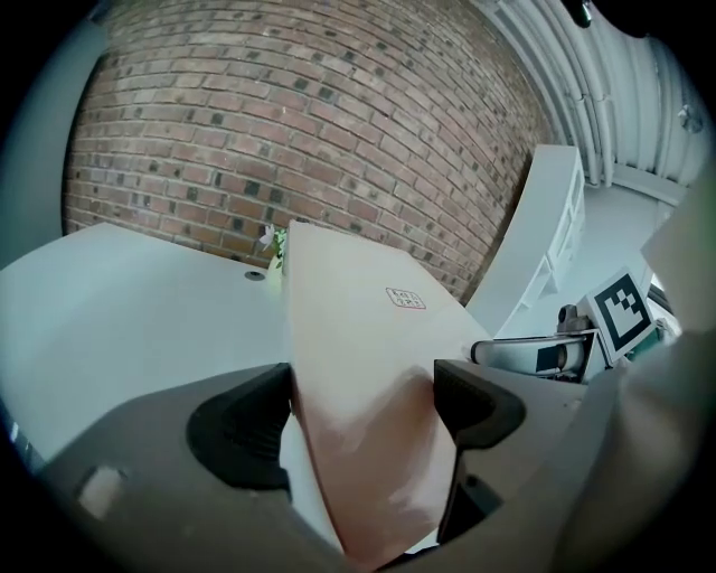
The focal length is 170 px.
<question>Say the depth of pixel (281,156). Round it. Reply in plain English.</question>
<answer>About 15 in.</answer>
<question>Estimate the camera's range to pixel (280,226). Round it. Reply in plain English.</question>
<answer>Maybe 19 in.</answer>
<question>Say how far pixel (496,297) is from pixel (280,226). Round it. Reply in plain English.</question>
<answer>Straight line: 40 in.</answer>
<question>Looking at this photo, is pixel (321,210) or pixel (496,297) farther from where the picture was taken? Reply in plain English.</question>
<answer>Pixel (496,297) is the more distant one.</answer>
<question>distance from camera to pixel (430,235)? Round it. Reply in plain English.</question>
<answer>Its depth is about 26 in.</answer>
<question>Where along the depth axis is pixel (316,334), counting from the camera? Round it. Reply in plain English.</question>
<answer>Around 4 in.</answer>
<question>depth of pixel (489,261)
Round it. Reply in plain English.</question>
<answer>34 in.</answer>
